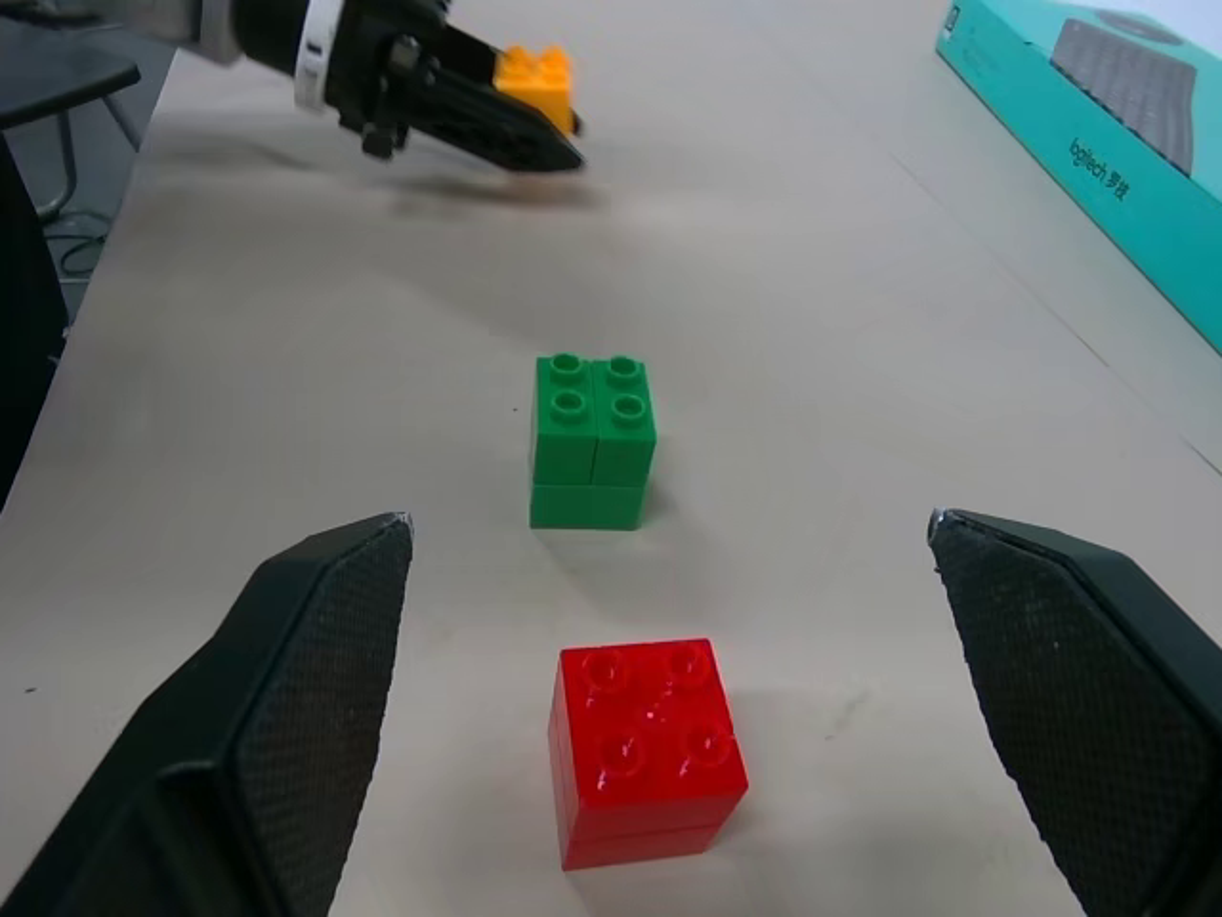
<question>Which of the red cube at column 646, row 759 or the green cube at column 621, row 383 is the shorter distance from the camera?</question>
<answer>the red cube</answer>
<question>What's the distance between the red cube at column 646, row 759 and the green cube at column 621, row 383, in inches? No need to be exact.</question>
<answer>4 inches</answer>
